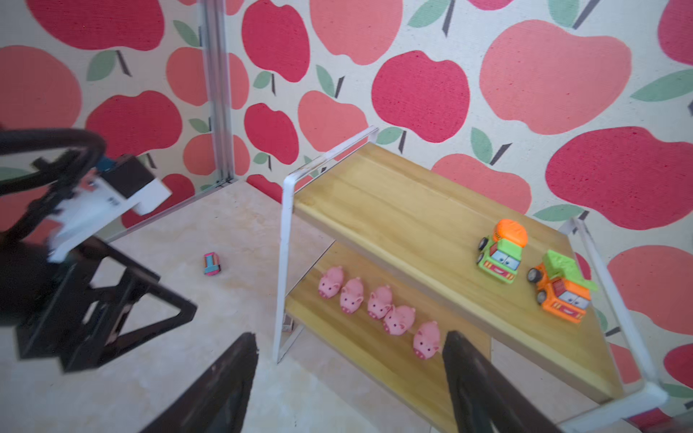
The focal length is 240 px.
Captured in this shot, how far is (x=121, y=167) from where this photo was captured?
0.685 ft

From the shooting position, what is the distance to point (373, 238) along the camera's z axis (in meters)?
0.223

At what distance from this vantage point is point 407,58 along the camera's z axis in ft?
1.450

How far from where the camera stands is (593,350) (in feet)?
0.612

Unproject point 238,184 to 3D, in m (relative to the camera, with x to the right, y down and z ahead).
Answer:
(-0.350, -0.062, 0.757)

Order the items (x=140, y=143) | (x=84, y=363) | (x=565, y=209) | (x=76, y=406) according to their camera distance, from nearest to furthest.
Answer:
(x=84, y=363)
(x=76, y=406)
(x=565, y=209)
(x=140, y=143)

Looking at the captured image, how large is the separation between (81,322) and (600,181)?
651mm

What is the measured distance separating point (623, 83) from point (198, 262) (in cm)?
79.3

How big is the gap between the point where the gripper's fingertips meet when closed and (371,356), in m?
0.259

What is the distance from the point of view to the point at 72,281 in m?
0.172

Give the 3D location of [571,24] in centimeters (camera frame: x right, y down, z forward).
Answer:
(31.0, -23.8, 33.8)

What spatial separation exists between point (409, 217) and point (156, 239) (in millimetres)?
585

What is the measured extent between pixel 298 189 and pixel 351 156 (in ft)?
0.372

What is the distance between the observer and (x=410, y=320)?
339 mm

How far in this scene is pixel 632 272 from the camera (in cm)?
42.0

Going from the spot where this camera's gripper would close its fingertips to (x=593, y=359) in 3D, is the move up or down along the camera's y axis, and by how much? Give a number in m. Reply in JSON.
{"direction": "down", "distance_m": 0.057}

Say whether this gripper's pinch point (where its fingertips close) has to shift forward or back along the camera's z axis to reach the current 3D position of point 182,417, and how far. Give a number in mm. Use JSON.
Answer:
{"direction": "back", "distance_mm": 37}

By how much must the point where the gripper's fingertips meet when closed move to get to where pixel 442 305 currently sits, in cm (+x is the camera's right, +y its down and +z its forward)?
(7.6, 2.5, 10.4)

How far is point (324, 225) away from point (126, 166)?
180mm

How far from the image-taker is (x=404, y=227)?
0.805 ft

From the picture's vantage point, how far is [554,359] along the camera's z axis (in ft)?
0.566

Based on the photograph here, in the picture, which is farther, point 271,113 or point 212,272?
point 271,113

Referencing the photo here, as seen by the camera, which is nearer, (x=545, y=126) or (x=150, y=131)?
(x=545, y=126)

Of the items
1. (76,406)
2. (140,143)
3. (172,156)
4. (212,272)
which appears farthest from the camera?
(172,156)

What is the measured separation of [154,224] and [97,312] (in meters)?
0.491

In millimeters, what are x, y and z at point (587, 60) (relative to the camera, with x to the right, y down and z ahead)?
(339, -194, 345)
